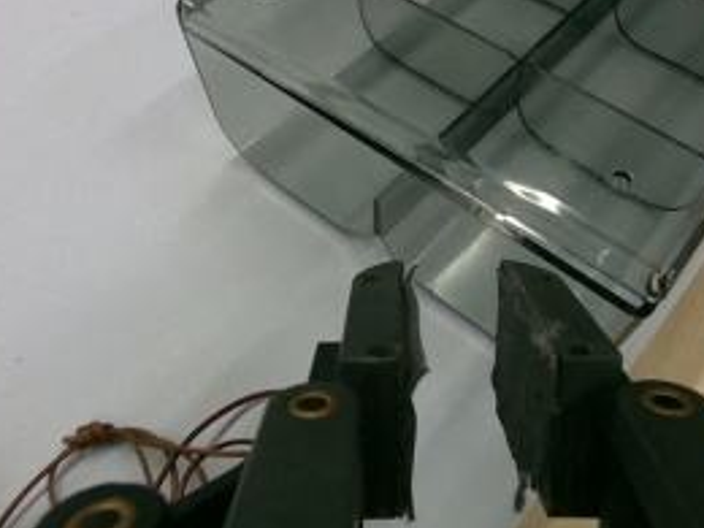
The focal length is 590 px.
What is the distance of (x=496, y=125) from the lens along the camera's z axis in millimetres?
172

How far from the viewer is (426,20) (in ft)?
0.549

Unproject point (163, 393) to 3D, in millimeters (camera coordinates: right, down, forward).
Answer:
(-44, 31, 144)

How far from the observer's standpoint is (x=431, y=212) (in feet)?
0.389

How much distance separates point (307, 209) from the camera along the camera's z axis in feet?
0.551

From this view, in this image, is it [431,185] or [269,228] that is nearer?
[431,185]

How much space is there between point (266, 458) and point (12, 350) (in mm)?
118

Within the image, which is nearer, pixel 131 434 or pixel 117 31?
pixel 131 434

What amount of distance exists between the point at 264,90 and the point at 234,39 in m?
0.028

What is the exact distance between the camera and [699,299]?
166 mm

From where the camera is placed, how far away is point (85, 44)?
0.693ft

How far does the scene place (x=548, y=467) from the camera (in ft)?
0.243

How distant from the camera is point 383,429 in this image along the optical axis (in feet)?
0.246

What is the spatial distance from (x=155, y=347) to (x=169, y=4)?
5.42 inches

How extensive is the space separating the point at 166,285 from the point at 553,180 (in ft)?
0.364

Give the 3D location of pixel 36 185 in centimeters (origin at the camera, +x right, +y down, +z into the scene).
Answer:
(-9.1, -2.3, 17.9)

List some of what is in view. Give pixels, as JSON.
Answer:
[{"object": "smoky clear compartment box", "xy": [510, 77]}]
